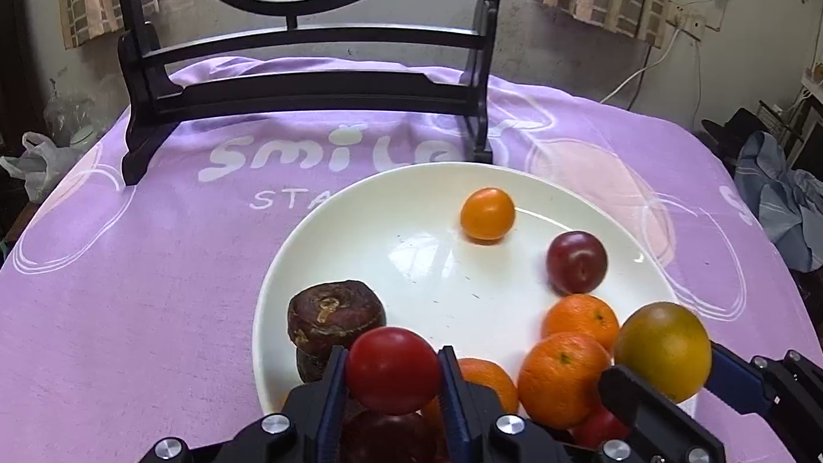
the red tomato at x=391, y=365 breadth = 0.030 m
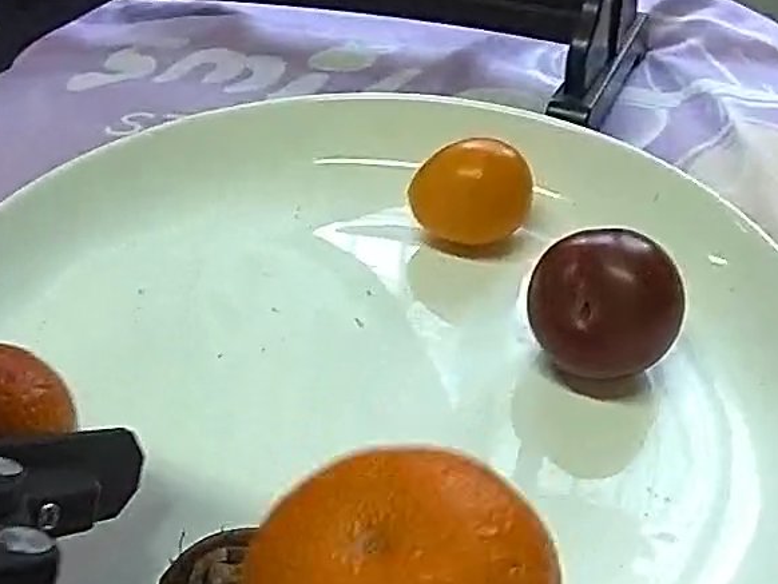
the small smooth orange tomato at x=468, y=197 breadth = 0.039 m
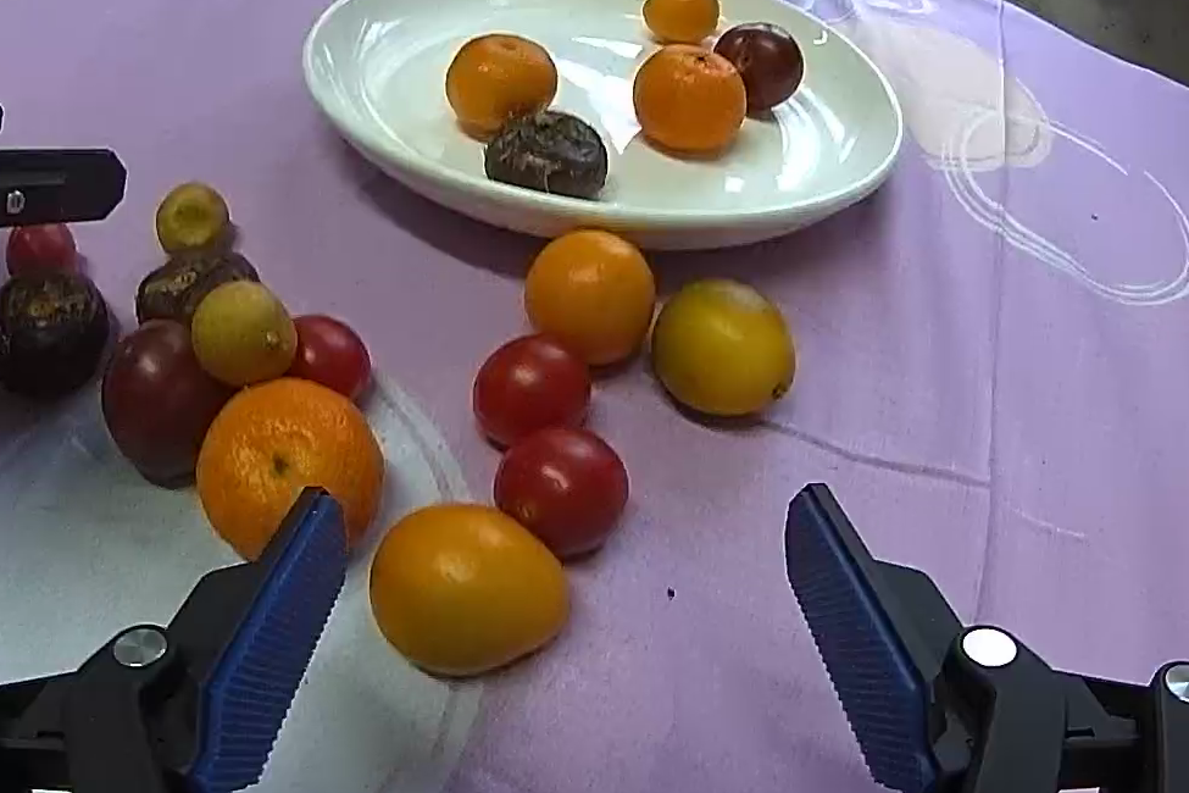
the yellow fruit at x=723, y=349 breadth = 0.039 m
